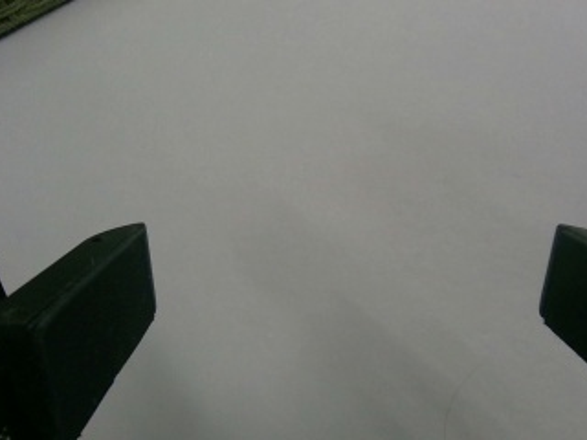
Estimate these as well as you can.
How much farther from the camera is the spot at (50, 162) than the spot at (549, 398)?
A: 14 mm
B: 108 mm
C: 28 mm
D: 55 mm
B
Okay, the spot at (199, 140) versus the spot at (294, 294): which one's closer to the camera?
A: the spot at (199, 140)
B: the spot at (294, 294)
B
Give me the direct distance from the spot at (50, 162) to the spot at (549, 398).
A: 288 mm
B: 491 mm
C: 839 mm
A
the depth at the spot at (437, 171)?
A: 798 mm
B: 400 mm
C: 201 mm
C
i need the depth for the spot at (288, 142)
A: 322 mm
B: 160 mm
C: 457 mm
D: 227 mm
D
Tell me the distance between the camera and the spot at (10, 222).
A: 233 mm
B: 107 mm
A
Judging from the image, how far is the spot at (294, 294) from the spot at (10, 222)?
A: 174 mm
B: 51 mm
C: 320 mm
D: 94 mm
A
